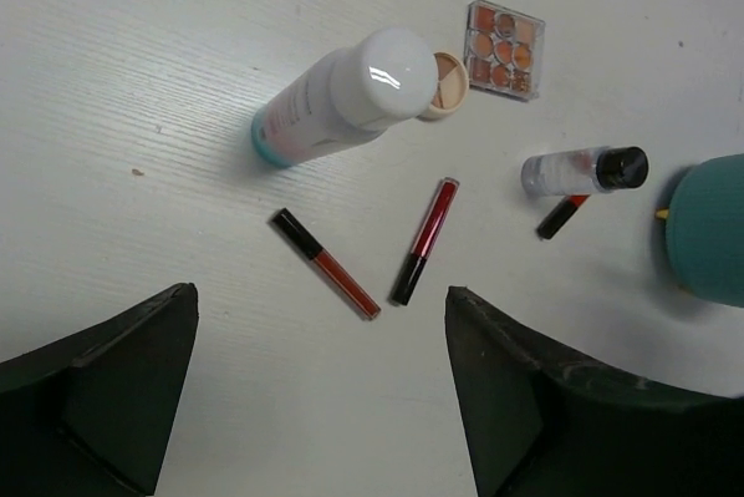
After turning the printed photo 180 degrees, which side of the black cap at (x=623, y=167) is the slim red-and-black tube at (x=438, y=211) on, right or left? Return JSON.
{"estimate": "right"}
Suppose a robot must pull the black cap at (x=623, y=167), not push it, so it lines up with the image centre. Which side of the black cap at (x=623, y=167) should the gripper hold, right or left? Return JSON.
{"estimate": "left"}
